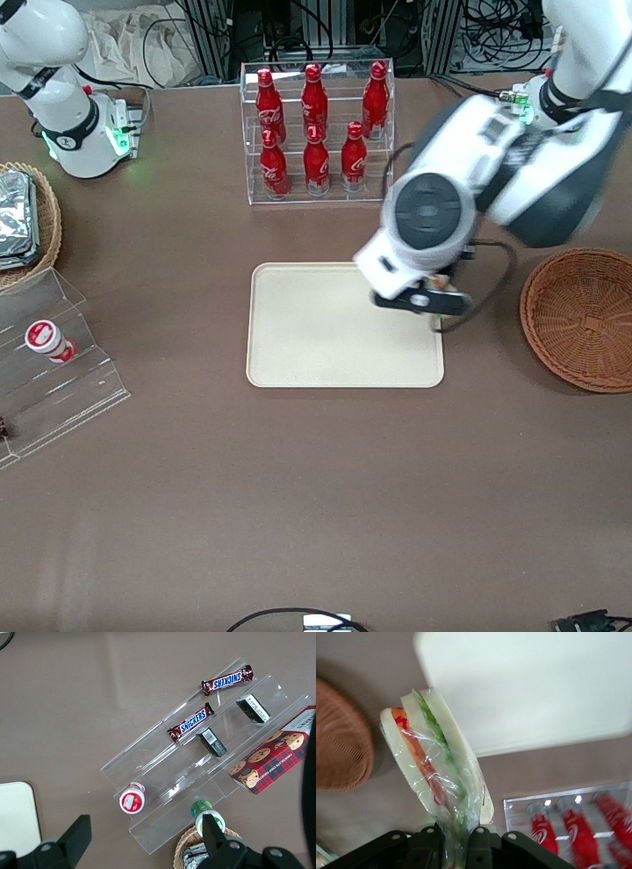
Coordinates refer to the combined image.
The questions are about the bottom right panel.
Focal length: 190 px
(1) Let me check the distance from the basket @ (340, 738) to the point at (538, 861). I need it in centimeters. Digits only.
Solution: 48.5
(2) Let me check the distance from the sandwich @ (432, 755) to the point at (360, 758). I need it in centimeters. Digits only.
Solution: 41.7
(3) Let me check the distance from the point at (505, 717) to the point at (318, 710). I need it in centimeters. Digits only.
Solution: 39.0
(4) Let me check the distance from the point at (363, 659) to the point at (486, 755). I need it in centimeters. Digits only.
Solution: 31.0
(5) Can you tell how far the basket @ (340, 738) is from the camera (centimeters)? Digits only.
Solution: 43.0
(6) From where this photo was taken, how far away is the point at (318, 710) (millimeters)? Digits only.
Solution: 399
